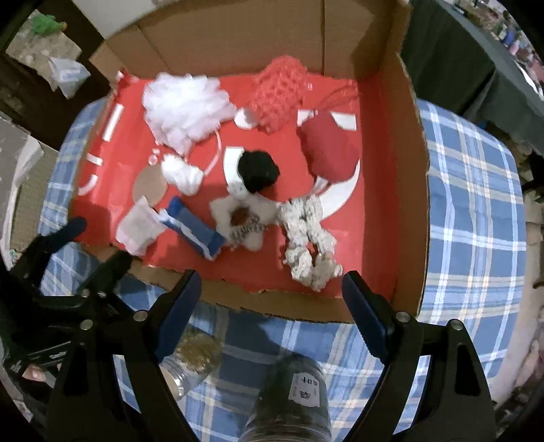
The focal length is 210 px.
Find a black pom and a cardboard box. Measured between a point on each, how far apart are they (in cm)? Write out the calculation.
Black pom: at (259, 172), depth ≈ 17.2 cm
Cardboard box: at (329, 51), depth ≈ 17.6 cm
Offset in the image plane ≈ 16.9 cm
Depth offset = 17.6 - 17.2 = 0.4 cm
Distance = √(offset in the image plane² + depth offset²) = √(16.9² + 0.4²) = 16.9 cm
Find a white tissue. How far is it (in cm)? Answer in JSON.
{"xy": [186, 108], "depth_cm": 16.6}
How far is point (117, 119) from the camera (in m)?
0.22
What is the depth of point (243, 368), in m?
0.17
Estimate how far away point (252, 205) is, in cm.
18.4
